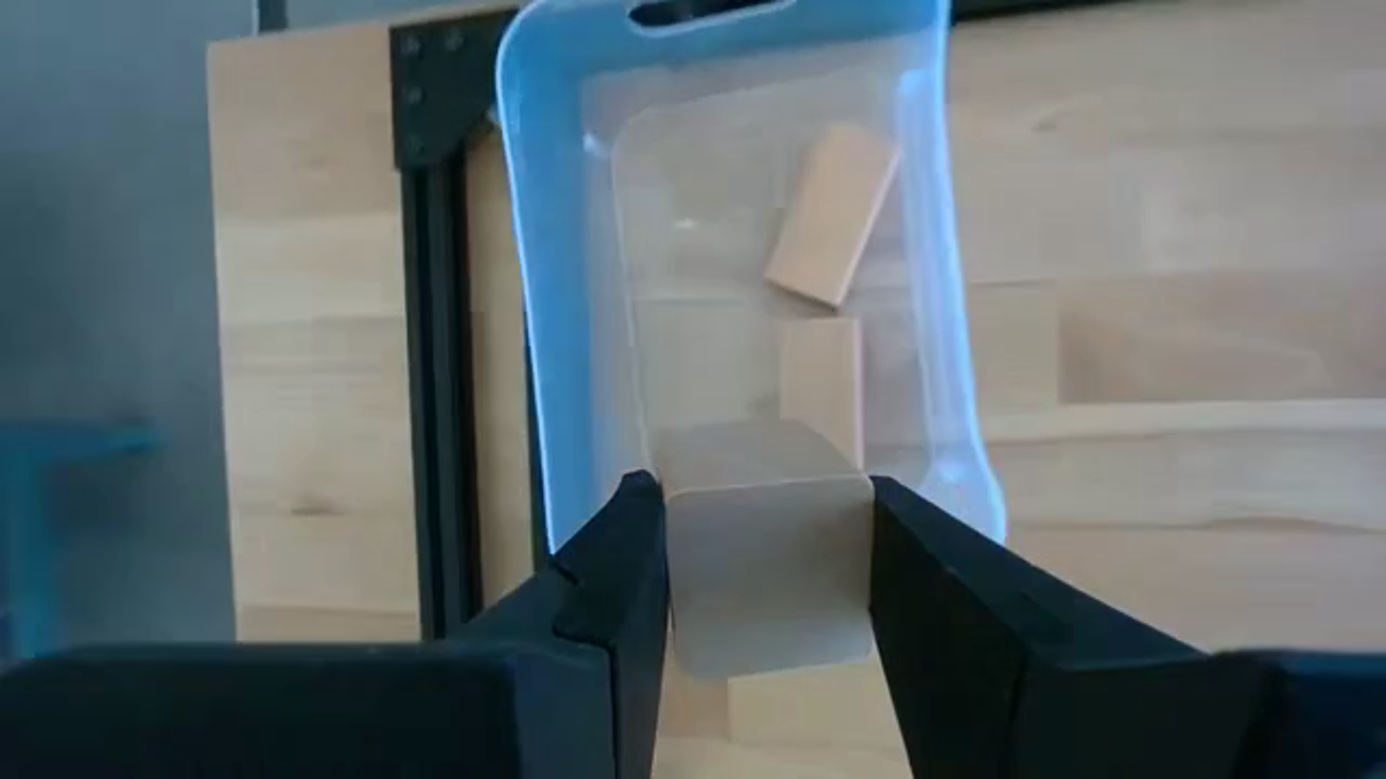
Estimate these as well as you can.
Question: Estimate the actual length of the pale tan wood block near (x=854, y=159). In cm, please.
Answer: 7 centimeters or so.

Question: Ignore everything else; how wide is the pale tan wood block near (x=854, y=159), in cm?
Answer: It measures about 3 centimeters.

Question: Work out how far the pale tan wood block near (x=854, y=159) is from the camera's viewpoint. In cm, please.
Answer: Approximately 29 centimeters.

